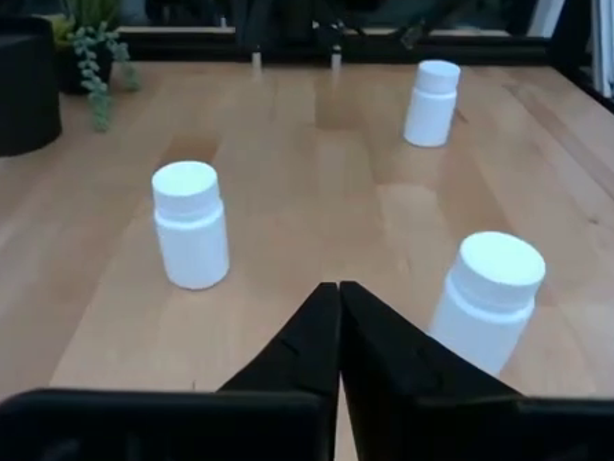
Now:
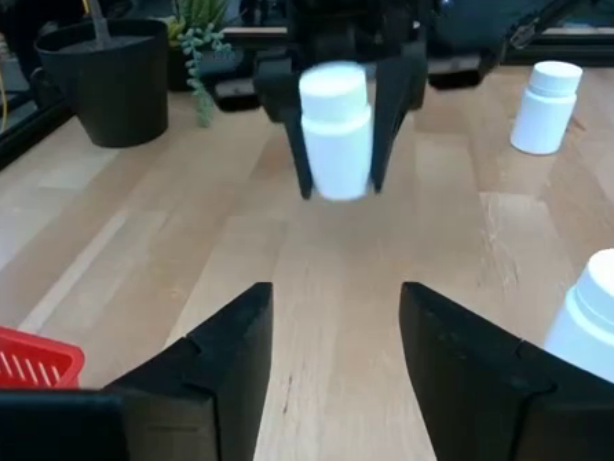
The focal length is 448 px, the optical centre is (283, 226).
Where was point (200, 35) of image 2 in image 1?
[92, 34]
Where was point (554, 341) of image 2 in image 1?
[437, 322]
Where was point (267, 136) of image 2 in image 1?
[171, 139]
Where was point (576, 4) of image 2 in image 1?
[462, 8]
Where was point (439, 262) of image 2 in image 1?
[339, 255]
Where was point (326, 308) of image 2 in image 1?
[229, 311]
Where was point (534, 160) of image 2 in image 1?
[424, 153]
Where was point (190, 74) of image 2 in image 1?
[84, 76]
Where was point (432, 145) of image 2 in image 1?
[332, 142]
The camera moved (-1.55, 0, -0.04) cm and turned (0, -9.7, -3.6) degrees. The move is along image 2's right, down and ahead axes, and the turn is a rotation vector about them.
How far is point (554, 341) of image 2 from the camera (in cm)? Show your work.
Same point in image 1: (437, 322)
Lens distortion: small
With the camera's turn undone = (437, 322) rotated by (0, 9.7, 3.6) degrees = (521, 342)
Parallax in x = 521 - 554 = -33 px
Pixels from centre = 521 - 283 = 238 px
Depth = (focal length × move right - pixels from centre × move ahead) / parallax = (448 × (-1.55) - 238 × (-0.04)) / (-33) = (-694.4 - (-9.52)) / (-33) = -684.88 / (-33) = 20.8 cm
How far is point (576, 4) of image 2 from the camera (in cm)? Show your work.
Same point in image 1: (462, 8)
Lens distortion: small
With the camera's turn undone = (462, 8) rotated by (0, 9.7, 3.6) degrees = (573, 3)
Parallax in x = 573 - 576 = -3 px, too small to triangulate
Depth by eye ≈ 50.9 cm
